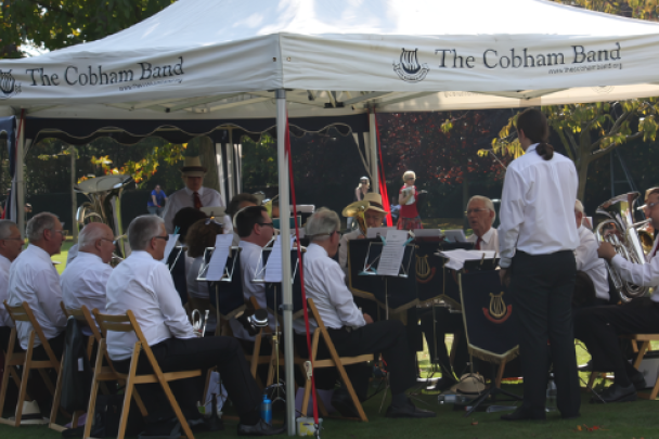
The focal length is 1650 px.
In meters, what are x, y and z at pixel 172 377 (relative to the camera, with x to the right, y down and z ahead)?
(-0.94, 0.95, 9.88)

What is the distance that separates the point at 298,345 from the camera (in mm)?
11021

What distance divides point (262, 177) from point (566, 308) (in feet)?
176

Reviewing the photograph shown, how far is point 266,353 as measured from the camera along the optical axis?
11.9 m

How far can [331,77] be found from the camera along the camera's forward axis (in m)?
9.75

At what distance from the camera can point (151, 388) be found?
10.1 meters

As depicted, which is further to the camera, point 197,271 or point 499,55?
point 197,271

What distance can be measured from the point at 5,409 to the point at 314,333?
107 inches

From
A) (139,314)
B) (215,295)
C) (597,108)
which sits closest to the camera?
(139,314)

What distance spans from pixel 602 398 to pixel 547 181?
6.72 ft

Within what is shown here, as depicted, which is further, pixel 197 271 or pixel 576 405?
pixel 197 271

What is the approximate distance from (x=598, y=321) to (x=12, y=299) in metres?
4.01

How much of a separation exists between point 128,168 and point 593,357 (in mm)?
21355

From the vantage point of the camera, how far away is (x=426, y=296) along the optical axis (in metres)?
12.1

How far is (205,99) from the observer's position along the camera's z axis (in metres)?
14.9

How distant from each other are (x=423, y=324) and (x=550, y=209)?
345cm

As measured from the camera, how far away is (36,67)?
11.3m

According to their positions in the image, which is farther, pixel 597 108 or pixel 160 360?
pixel 597 108

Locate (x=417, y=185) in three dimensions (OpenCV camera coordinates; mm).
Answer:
(3047, -1159, 56937)

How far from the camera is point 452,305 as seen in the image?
39.1 feet

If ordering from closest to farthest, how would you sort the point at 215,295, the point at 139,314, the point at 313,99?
the point at 139,314 → the point at 215,295 → the point at 313,99

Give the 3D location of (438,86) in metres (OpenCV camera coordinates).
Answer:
(0.66, -0.81, 10.05)

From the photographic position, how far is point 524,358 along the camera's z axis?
33.6 feet
